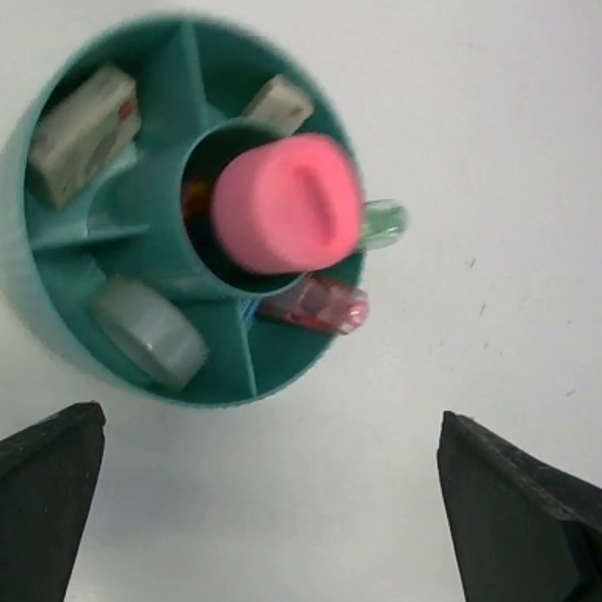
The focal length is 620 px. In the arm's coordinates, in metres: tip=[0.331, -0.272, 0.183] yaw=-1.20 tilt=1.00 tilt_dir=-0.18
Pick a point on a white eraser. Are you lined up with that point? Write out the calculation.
White eraser: pixel (94, 123)
Spot straight below the gripper: (115, 384)
Gap right in the image ≈ 0.007 m, after correcting for the viewing angle (in raw pixels, the point is left of the landing spot)
Gap up in the image ≈ 0.100 m
Image right, in the arm's axes = (cos(yaw), sin(yaw)) = (cos(-1.20), sin(-1.20)) = (0.362, -0.932)
Image up, in the arm's axes = (-sin(yaw), cos(yaw)) = (0.932, 0.362)
Move = gap right · image right + gap up · image up = 0.007 · (0.362, -0.932) + 0.100 · (0.932, 0.362) = (0.096, 0.030) m
Target = tip + move = (0.331, -0.272) + (0.096, 0.030) = (0.427, -0.242) m
Distance to move = √(0.096² + 0.030²) = 0.101 m
Lined up (within 0.02 m)? 0.101 ≥ 0.02, so no
